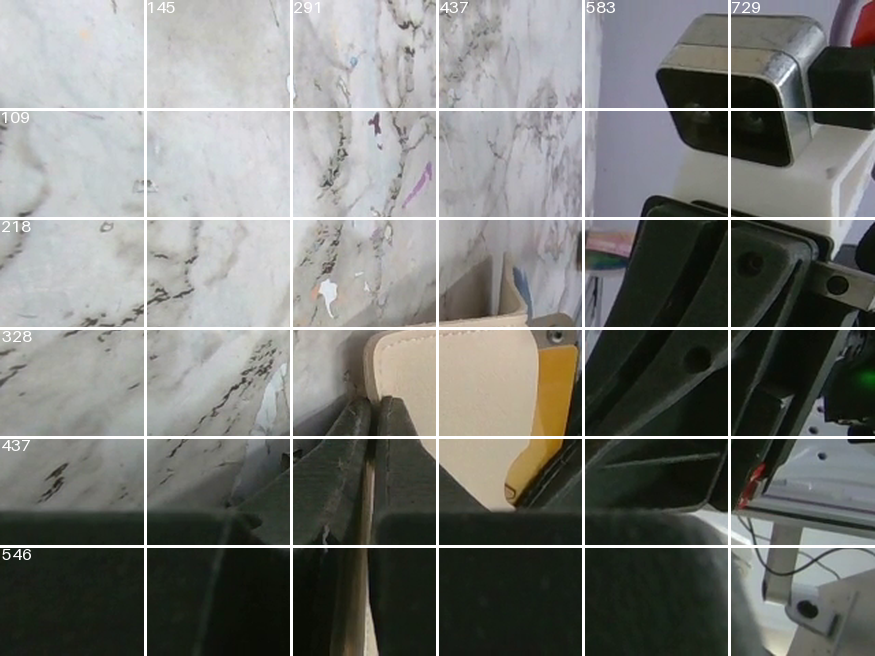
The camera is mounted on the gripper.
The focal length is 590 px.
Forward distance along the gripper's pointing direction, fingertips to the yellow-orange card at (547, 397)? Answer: 18 mm
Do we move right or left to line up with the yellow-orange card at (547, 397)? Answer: Right
